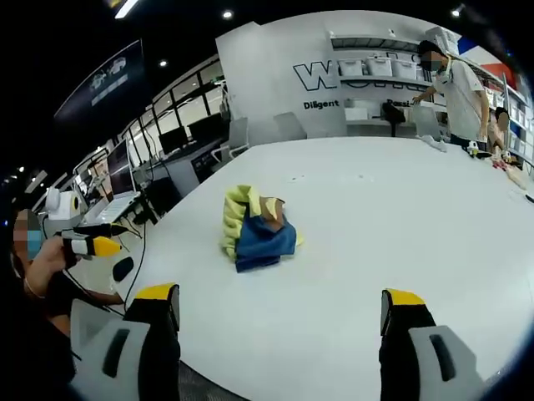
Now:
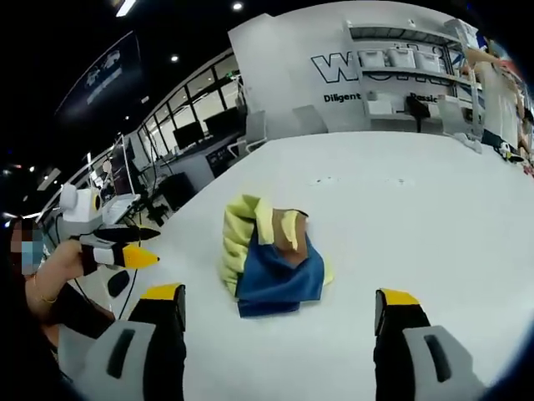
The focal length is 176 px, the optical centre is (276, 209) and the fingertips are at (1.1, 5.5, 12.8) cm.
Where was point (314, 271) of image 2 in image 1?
[289, 235]
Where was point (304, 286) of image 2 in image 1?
[283, 243]
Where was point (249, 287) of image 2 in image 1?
[245, 243]
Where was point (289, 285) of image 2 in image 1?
[272, 243]
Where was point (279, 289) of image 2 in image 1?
[265, 245]
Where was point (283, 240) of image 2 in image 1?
[267, 213]
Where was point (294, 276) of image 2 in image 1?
[275, 236]
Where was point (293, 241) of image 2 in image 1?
[274, 214]
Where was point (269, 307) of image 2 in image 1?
[259, 261]
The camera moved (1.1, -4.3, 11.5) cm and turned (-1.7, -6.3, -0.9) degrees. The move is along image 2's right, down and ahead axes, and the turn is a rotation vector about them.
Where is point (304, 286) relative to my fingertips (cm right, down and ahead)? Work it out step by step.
In image 1: (283, 243)
Lens distortion: too large to triangulate
Depth ≈ 20.8 cm
Right of the camera ≈ 3.6 cm
Down from the camera ≈ 9.8 cm
Offset = (right, down, depth) - fingertips = (3.6, 9.8, 20.8) - (1.1, 5.5, 12.8) = (2.5, 4.3, 8.0) cm
If I closed now, would that point be between the fingertips? no
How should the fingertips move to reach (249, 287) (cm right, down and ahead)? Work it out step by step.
In image 1: (245, 243)
Lens distortion: too large to triangulate
Depth ≈ 20.8 cm
Right of the camera ≈ -3.5 cm
Down from the camera ≈ 10.0 cm
Offset = (right, down, depth) - fingertips = (-3.5, 10.0, 20.8) - (1.1, 5.5, 12.8) = (-4.6, 4.5, 8.0) cm
If I closed now, would that point be between the fingertips? no
